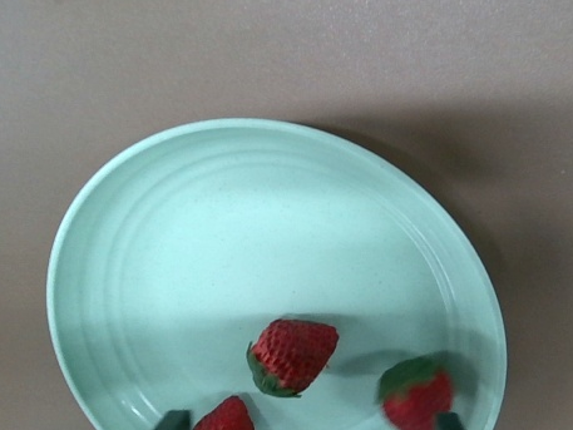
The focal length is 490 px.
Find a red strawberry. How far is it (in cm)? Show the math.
Position in the image: (294, 349)
Edges: (259, 389), (316, 322)
Span in pixels = sqrt((316 - 259)^2 + (389 - 322)^2) = 88 px
Physical span ≈ 3.6 cm
Depth = focal length * physical span / span in pixels = 490 * 3.6 / 88 = 20.0 cm
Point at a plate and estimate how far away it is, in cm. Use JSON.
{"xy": [227, 226], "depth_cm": 21.0}
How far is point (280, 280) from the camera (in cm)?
21.5
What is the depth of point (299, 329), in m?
0.205
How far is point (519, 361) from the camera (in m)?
0.214
